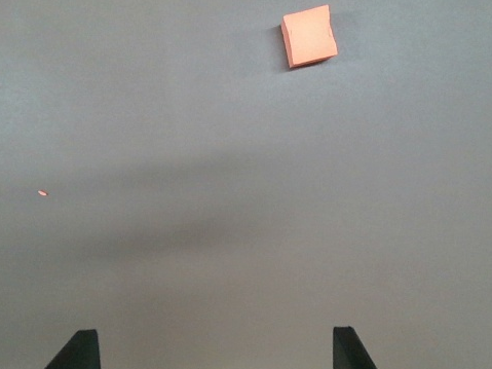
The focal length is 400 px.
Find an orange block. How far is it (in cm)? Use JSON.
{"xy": [310, 35], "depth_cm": 52.7}
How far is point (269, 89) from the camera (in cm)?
58.5
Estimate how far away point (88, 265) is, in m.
0.661
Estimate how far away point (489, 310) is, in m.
0.645
